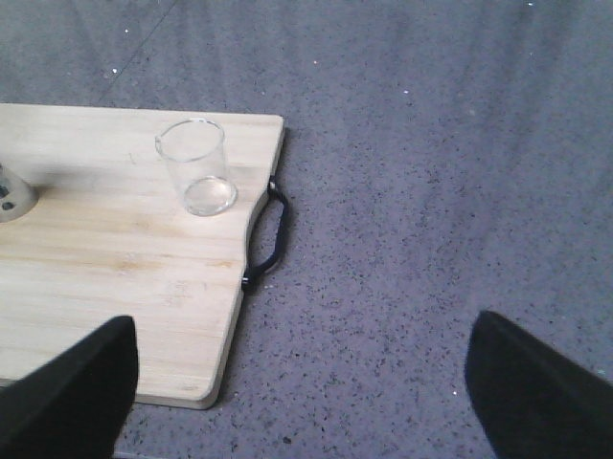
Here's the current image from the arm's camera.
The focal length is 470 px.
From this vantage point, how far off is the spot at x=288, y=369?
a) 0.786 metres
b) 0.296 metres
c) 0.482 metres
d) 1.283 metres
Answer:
b)
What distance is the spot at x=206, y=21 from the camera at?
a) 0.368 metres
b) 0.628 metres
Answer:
b)
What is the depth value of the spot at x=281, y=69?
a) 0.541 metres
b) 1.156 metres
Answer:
a)
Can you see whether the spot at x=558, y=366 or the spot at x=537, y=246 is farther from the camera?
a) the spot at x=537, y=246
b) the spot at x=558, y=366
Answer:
a)
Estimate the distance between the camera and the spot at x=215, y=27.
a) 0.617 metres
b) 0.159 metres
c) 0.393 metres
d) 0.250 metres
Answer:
a)
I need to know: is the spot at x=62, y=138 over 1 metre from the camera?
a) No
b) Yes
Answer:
a)
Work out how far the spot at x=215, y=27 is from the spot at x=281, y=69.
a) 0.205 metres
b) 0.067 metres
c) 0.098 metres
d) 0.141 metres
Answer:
d)
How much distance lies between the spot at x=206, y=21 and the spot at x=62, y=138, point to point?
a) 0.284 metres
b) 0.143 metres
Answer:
a)
